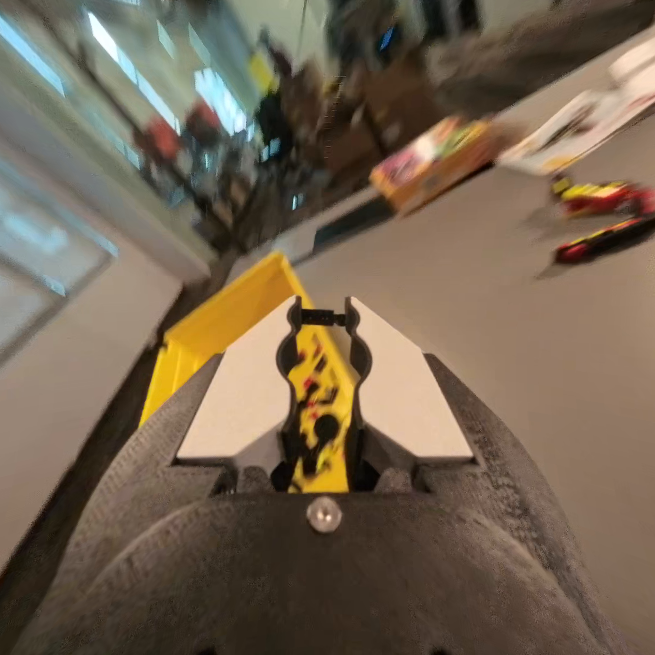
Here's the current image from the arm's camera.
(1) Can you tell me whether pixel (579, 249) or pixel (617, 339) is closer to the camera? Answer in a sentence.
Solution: Pixel (617, 339) is closest.
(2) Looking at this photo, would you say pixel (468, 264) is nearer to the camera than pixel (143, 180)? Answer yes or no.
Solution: Yes.
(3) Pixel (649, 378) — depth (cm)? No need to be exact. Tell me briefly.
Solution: About 18 cm from the camera.
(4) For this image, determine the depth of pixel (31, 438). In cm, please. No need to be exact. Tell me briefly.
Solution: Roughly 184 cm.
